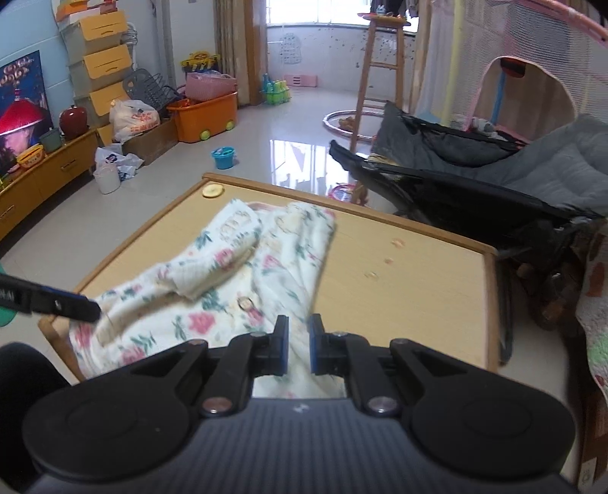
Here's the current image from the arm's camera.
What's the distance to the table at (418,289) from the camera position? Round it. 30 cm from the camera.
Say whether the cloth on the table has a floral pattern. Yes, the cloth has pink flowers and green leaves on a white background.
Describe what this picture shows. A gripper is in front of a low table with a floral cloth spread over part of it, in a cluttered room with storage drawers, an orange bin, a tall stool, a dark folding chair or lounger and a mesh play enclosure.
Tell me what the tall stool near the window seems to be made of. The tall stool appears to be made of wood.
